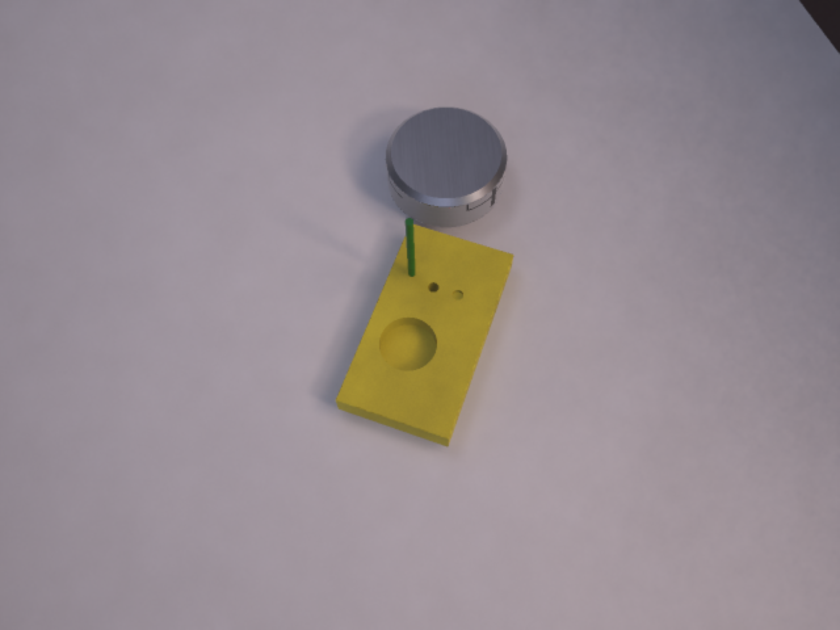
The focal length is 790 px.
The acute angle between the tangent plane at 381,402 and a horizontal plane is 0°.
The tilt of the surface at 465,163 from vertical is 90°.
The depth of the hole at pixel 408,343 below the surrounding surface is 1 cm.
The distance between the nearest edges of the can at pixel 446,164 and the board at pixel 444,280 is 1 cm.
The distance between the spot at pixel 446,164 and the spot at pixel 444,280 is 8 cm.
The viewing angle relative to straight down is 25°.
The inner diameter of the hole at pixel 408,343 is 4 cm.
